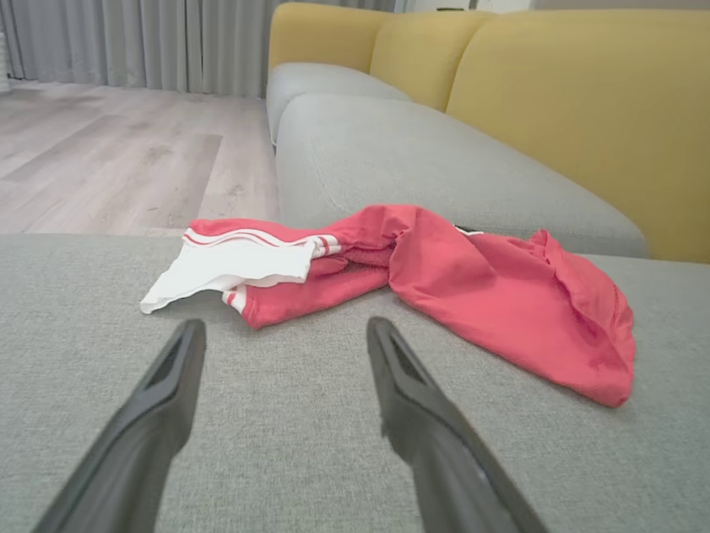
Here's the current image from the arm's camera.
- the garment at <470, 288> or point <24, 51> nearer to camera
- The garment at <470, 288>, by the look of it.
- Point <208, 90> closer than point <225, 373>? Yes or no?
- no
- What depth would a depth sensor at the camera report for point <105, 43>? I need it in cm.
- 292 cm from the camera.
